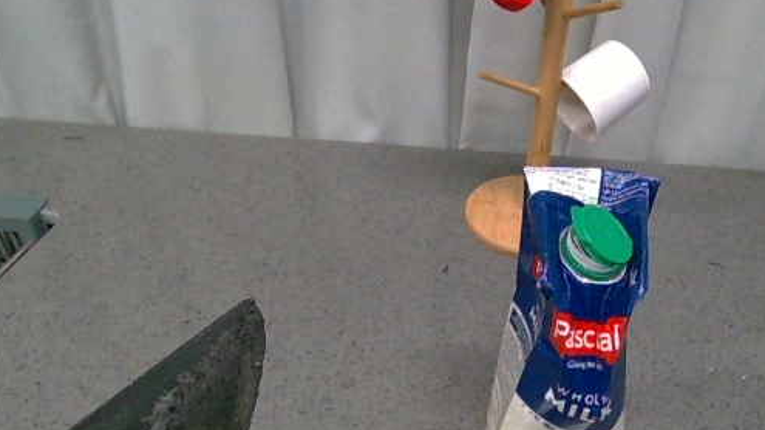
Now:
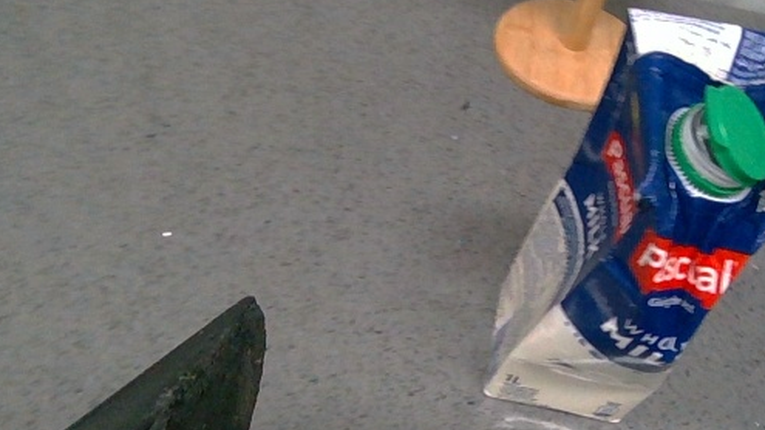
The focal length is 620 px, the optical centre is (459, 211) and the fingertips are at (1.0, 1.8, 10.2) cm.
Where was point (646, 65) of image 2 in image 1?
[535, 200]
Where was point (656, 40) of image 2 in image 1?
[541, 184]
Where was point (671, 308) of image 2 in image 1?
[587, 370]
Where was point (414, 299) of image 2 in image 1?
[414, 429]
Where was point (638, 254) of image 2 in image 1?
[553, 329]
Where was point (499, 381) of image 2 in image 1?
out of view
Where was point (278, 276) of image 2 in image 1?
[296, 423]
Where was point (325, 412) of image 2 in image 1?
out of view
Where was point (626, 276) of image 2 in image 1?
[550, 349]
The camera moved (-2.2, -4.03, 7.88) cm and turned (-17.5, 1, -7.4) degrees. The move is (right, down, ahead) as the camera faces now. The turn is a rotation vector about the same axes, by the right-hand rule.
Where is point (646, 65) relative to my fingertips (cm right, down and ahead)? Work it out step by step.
In image 1: (535, 200)
Lens distortion: small
Corrected for the turn = (535, 200) rotated by (17.5, -1, 7.4) degrees = (541, 14)
Disparity in x = 541 - 646 = -105 px
Pixels from centre = 541 - 459 = 82 px
Depth = (focal length · move right - pixels from centre · move ahead) / disparity = (620 · (-2.2) - 82 · 7.88) / (-105) = (-1364 - 646.16) / (-105) = -2010.16 / (-105) = 19.1 cm
Right of the camera = (x - centre x) · depth / focal length = (646 - 459) · 19.1 / 620 = 5.8 cm
Down from the camera = (y - centre y) · depth / focal length = (65 - 211) · 19.1 / 620 = -4.5 cm
Offset = (right, down, depth) - fingertips = (5.8, -4.5, 19.1) - (1.0, 1.8, 10.2) = (4.8, -6.3, 8.9) cm
Is that point where the fingertips would close? no
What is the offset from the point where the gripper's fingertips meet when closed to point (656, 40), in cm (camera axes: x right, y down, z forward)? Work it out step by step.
In image 1: (541, 184)
Lens distortion: small
Corrected for the turn = (541, 184) rotated by (17.5, -1, 7.4) degrees = (550, -3)
Disparity in x = 550 - 656 = -106 px
Pixels from centre = 550 - 459 = 91 px
Depth = (focal length · move right - pixels from centre · move ahead) / disparity = (620 · (-2.2) - 91 · 7.88) / (-106) = (-1364 - 717.08) / (-106) = -2081.08 / (-106) = 19.6 cm
Right of the camera = (x - centre x) · depth / focal length = (656 - 459) · 19.6 / 620 = 6.2 cm
Down from the camera = (y - centre y) · depth / focal length = (40 - 211) · 19.6 / 620 = -5.4 cm
Offset = (right, down, depth) - fingertips = (6.2, -5.4, 19.6) - (1.0, 1.8, 10.2) = (5.2, -7.2, 9.4) cm
Is that point where the fingertips would close? no
